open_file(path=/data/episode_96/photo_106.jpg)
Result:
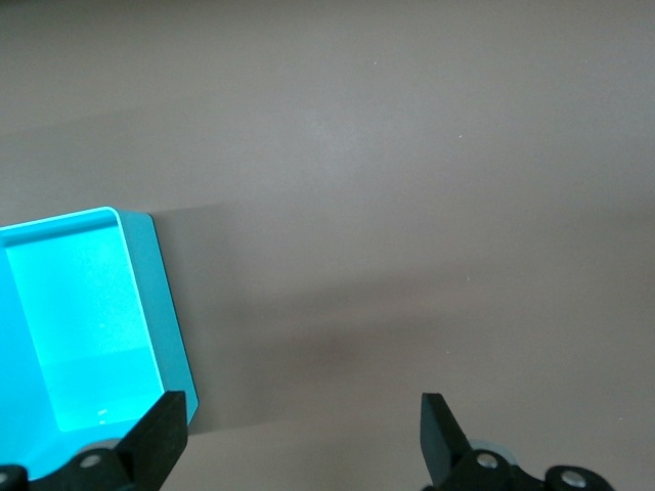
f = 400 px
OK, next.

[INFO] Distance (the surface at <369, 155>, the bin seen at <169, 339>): 370 millimeters
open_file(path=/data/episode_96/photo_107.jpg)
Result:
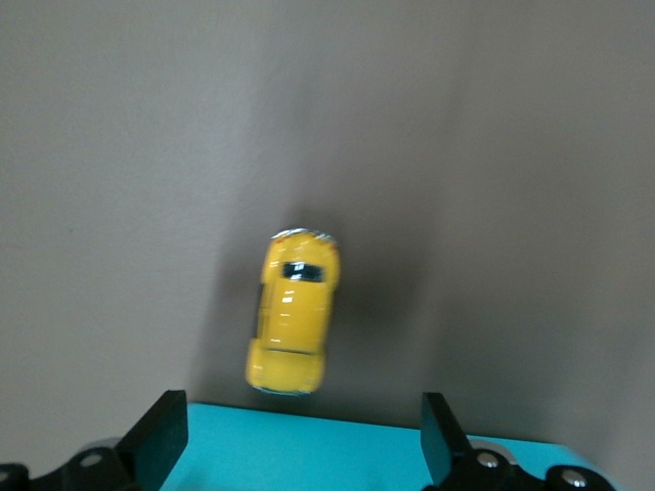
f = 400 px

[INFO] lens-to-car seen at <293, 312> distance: 228 millimeters
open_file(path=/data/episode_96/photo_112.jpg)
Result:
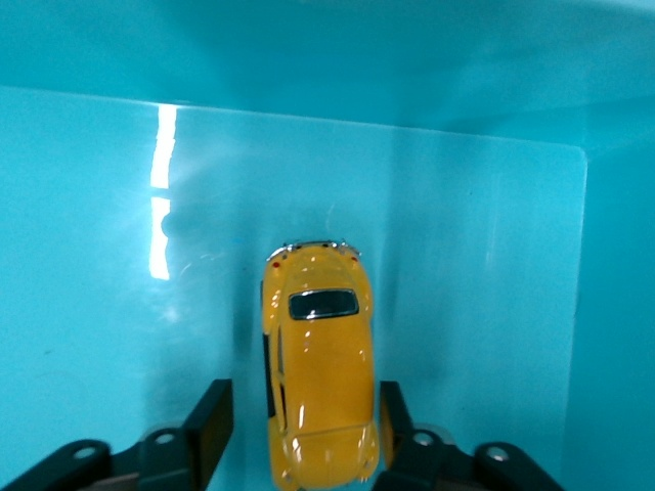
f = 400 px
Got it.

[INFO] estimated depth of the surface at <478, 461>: 103 millimeters
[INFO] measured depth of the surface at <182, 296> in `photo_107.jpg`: 255 millimeters
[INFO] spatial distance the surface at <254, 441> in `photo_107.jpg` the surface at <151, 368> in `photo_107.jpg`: 85 millimeters
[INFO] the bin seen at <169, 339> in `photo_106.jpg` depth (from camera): 536 millimeters
